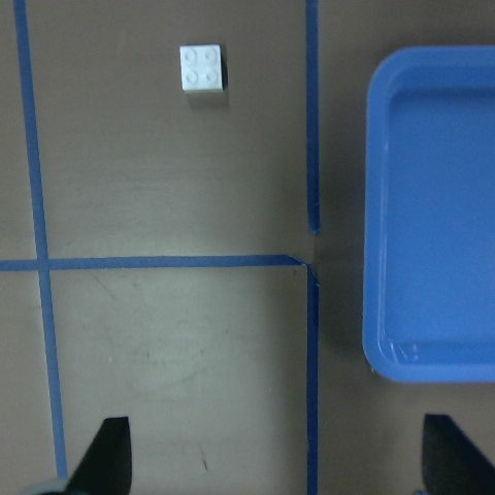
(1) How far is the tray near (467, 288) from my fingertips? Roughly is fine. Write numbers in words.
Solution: Thirty-one centimetres.
